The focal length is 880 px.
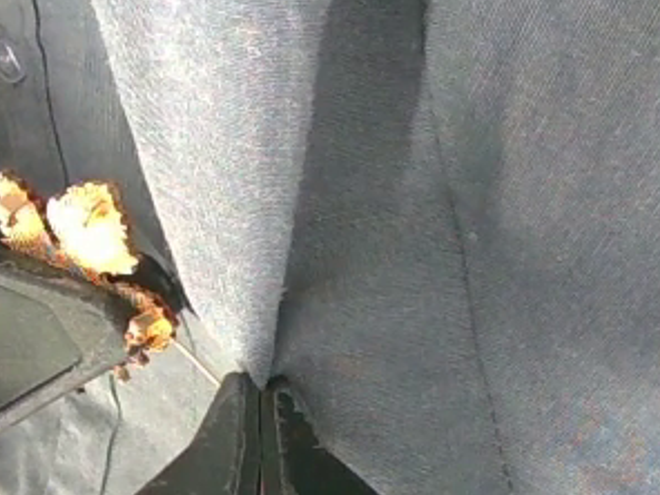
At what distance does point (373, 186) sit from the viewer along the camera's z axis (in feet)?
0.506

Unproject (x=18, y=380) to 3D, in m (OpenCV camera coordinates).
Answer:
(-0.065, 0.028, 0.178)

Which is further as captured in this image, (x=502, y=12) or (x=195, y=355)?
(x=195, y=355)

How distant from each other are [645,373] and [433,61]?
60mm

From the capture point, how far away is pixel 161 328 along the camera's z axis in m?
0.163

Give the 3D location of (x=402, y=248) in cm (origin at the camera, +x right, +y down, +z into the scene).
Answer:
(1.3, 0.0, 15.8)

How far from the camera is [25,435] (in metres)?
0.327

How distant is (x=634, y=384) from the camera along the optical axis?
0.140 m

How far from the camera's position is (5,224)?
0.564 ft

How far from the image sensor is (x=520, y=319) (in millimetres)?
152

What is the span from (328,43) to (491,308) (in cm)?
5.4

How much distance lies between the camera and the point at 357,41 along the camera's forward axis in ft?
0.465

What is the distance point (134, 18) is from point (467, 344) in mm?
81

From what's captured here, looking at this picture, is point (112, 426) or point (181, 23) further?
point (112, 426)

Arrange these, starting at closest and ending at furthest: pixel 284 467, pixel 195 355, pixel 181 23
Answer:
pixel 284 467 < pixel 181 23 < pixel 195 355

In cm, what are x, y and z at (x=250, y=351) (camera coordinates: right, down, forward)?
(-1.3, 1.7, 14.4)

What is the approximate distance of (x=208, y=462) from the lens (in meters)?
0.100

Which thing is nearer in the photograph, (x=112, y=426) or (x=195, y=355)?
(x=195, y=355)

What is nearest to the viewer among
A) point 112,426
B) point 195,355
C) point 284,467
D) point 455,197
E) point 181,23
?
point 284,467

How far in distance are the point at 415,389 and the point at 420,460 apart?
18mm

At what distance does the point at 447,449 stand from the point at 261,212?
68 millimetres

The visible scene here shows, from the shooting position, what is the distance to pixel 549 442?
0.157m
